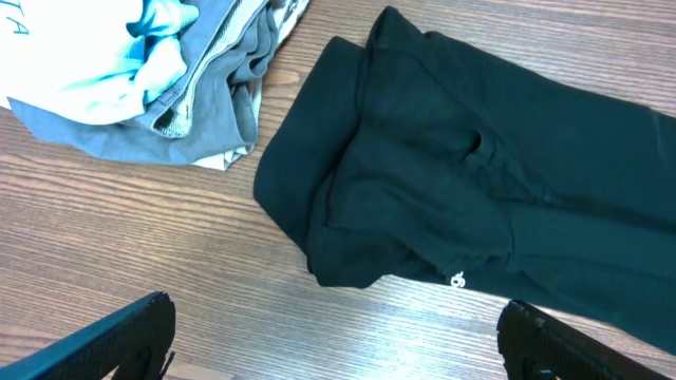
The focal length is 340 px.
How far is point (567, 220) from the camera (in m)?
0.29
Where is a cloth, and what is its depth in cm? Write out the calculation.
Pixel: (458, 173)
Edge pixels: (461, 286), (504, 61)
Size in pixels = √((504 − 461)² + (286 − 61)²) = 229 px
True size ≈ 20.1 cm
Depth = focal length × true size / size in pixels = 340 × 20.1 / 229 = 29.8 cm
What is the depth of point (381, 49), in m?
0.30
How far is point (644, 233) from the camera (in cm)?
27.8
